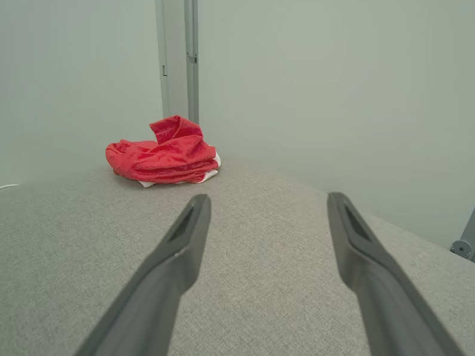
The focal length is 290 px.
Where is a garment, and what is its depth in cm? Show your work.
Location: (163, 155)
Edge pixels: (126, 178), (203, 139)
Apparent span = sqrt((203 - 126)^2 + (178 - 139)^2) = 86 px
Actual span: about 12.3 cm
Depth = focal length * actual span / apparent span = 290 * 12.3 / 86 = 41.5 cm
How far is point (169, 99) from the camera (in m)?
1.01
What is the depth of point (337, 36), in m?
0.61
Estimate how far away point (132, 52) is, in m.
0.81
